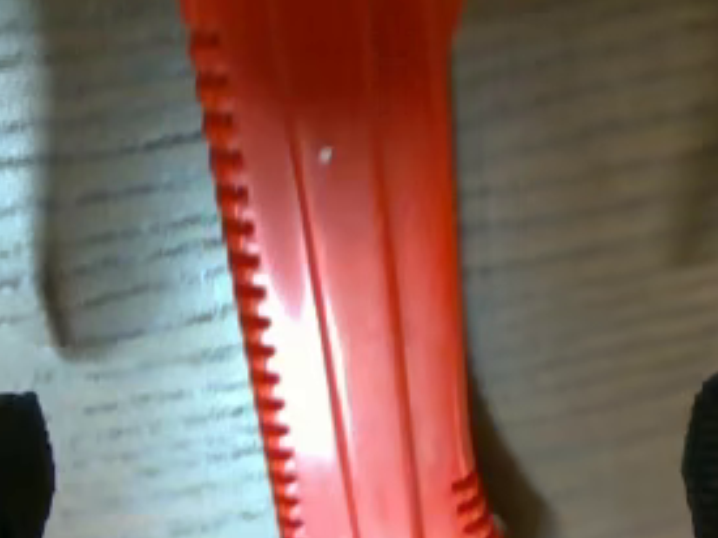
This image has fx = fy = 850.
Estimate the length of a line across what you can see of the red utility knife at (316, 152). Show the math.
Physical span ≈ 2.4 cm
Endpoints: (212, 167), (450, 134)
Span in the image = √((450 − 212)² + (167 − 134)²) = 240 px
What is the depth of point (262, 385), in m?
0.095
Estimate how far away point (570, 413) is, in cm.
11.9
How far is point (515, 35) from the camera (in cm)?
9.0
